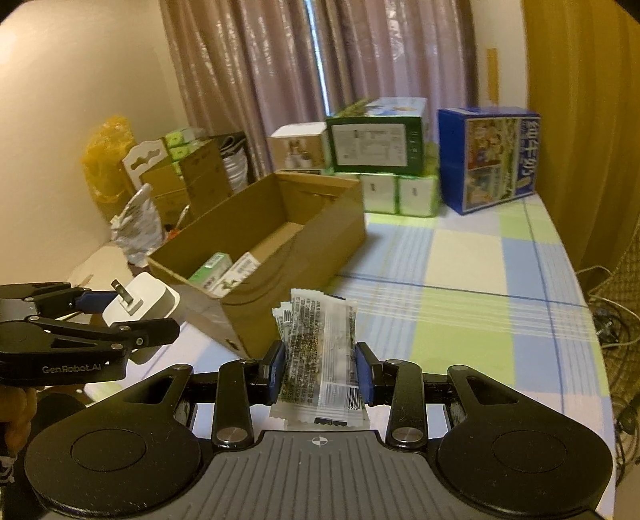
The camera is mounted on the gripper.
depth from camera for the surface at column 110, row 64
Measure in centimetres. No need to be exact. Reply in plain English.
The surface at column 110, row 64 sits 113 centimetres from the camera.

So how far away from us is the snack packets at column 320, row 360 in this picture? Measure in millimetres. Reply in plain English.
Along the camera's viewing axis, the snack packets at column 320, row 360 is 130 millimetres out.

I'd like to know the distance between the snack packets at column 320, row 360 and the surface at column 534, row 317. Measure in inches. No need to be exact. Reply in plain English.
The distance separating the snack packets at column 320, row 360 and the surface at column 534, row 317 is roughly 16 inches.

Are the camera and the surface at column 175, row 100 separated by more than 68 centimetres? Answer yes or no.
Yes

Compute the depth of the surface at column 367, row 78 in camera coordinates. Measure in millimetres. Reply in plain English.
Seen from the camera, the surface at column 367, row 78 lies at a depth of 1301 millimetres.

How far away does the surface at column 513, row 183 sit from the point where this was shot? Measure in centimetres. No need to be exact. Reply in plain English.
The depth of the surface at column 513, row 183 is 60 centimetres.

